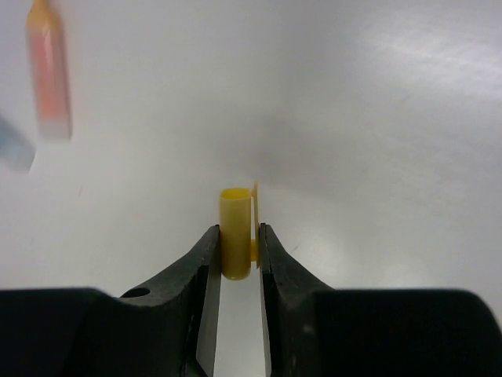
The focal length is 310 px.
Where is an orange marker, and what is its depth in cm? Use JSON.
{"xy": [44, 27], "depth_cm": 20.5}
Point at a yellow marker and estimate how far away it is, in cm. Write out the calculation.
Pixel: (239, 249)
Edge pixels: (239, 188), (239, 279)
Span in the image = 279 - 188 = 91 px
Physical span ~ 4.0 cm
Depth = focal length * physical span / span in the image = 310 * 4.0 / 91 = 13.6 cm
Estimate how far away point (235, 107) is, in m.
0.190
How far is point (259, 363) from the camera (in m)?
0.234
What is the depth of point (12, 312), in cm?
3.3
